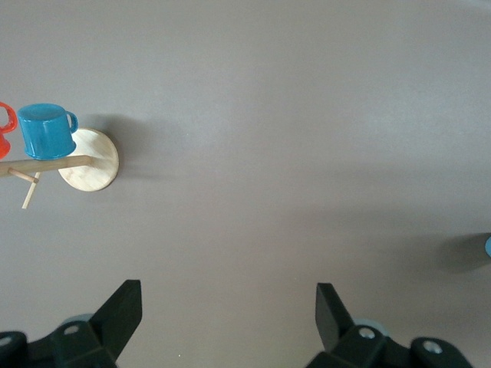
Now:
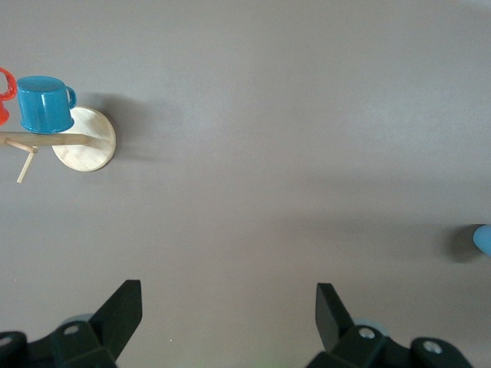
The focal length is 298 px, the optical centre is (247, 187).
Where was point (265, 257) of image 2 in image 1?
[270, 271]
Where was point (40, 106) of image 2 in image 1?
[42, 134]
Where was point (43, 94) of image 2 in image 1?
[44, 122]
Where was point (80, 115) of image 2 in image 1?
[83, 136]
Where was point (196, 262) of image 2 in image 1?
[202, 277]
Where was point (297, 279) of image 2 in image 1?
[304, 292]
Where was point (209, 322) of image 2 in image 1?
[217, 336]
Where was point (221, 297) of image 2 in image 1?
[228, 312]
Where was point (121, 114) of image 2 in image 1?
[123, 134]
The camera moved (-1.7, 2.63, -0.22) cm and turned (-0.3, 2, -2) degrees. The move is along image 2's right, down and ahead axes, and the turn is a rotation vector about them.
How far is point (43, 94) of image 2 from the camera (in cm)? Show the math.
In image 1: (44, 122)
Lens distortion: small
Without the rotation = (44, 122) rotated by (0.3, -2, 2) degrees = (31, 111)
Parallax in y = 111 - 94 = 17 px
Pixels from centre = 111 - 187 = -76 px
Depth = (focal length · move down - pixels from centre · move ahead) / parallax = (298 · 2.63 - (-76) · (-0.22)) / 17 = (783.74 - 16.72) / 17 = 767.02 / 17 = 45.1 cm
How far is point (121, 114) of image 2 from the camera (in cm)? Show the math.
In image 1: (123, 134)
Lens distortion: small
Without the rotation = (123, 134) rotated by (0.3, -2, 2) degrees = (112, 127)
Parallax in y = 127 - 114 = 13 px
Pixels from centre = 127 - 187 = -60 px
Depth = (focal length · move down - pixels from centre · move ahead) / parallax = (298 · 2.63 - (-60) · (-0.22)) / 13 = (783.74 - 13.2) / 13 = 770.54 / 13 = 59.3 cm
